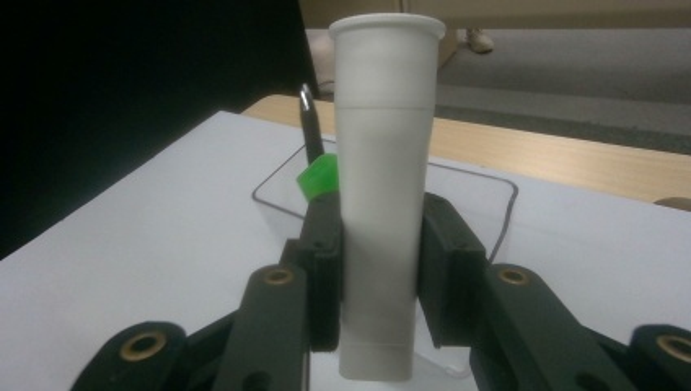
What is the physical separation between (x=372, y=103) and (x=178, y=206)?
1.178 feet

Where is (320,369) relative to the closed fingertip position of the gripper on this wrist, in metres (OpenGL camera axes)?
(-0.024, -0.103, -0.110)

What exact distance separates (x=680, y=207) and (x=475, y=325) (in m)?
0.316

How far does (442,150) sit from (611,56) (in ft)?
6.409

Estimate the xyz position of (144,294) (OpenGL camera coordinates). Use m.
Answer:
(-0.171, -0.084, -0.299)

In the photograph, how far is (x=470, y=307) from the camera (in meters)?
0.073

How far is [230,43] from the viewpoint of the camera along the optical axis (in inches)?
40.93

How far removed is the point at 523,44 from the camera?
2.053 meters

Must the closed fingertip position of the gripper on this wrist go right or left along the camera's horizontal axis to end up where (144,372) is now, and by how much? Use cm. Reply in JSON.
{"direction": "left", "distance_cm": 3.8}

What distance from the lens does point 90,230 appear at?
380 mm

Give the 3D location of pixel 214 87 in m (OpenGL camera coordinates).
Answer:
(-0.377, 0.314, -1.021)

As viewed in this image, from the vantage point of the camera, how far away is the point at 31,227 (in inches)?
27.81

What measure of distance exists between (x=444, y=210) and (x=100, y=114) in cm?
90.7

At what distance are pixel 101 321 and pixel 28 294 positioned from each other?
10.4 cm

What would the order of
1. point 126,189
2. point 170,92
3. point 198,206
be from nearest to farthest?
point 198,206
point 126,189
point 170,92

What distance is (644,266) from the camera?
22.9cm

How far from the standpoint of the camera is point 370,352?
88 mm

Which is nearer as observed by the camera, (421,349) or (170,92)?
(421,349)

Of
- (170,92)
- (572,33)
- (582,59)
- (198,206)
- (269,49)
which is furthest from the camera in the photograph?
(572,33)

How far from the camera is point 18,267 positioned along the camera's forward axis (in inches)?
14.11

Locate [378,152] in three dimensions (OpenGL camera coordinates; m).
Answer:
(0.007, 0.009, -0.078)

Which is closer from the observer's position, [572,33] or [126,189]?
[126,189]

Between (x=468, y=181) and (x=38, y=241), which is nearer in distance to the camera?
(x=468, y=181)

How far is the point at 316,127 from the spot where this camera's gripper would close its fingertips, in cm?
11.9

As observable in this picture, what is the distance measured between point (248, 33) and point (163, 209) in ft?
2.900

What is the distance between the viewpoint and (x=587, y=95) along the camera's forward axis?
155.8 centimetres

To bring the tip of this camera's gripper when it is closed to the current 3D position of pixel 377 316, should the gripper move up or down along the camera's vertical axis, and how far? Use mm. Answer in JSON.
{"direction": "down", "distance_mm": 23}
